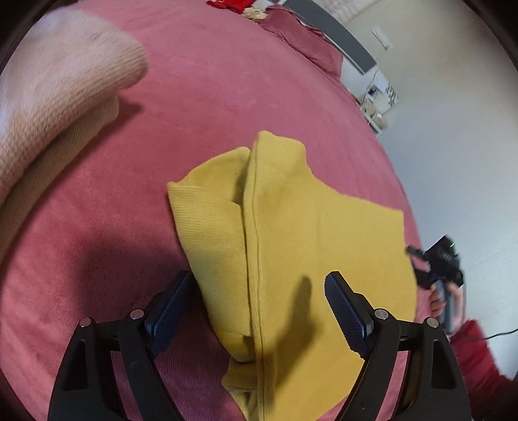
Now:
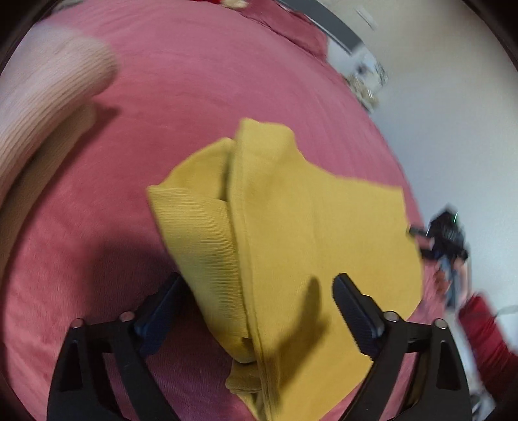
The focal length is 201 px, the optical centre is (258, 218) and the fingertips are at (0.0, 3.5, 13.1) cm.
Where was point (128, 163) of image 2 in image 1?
[148, 158]
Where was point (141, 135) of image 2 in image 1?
[162, 134]
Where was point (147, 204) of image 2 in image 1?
[164, 199]
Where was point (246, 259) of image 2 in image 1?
[255, 260]
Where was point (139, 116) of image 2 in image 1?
[159, 116]
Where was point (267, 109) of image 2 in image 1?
[280, 122]
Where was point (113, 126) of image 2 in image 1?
[135, 122]
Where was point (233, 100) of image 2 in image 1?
[248, 111]
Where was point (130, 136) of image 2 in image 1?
[151, 134]
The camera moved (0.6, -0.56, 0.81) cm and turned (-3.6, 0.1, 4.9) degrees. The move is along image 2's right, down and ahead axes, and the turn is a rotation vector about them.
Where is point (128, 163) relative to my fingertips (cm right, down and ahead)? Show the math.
Same point in image 1: (148, 158)
Lens distortion: too large to triangulate
Estimated depth: about 11.5 cm
Right of the camera: about -9.1 cm
Down from the camera: about -3.9 cm
Offset = (right, down, depth) - fingertips = (-9.1, -3.9, 11.5) - (0.0, 3.5, 13.1) = (-9.1, -7.4, -1.6) cm
Would closing now pinch that exact spot? no
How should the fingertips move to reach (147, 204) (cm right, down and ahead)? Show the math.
Same point in image 1: (164, 199)
Lens distortion: too large to triangulate
Estimated depth: about 11.3 cm
Right of the camera: about -7.0 cm
Down from the camera: about -0.9 cm
Offset = (right, down, depth) - fingertips = (-7.0, -0.9, 11.3) - (0.0, 3.5, 13.1) = (-7.0, -4.4, -1.8) cm
Would closing now pinch that exact spot? no
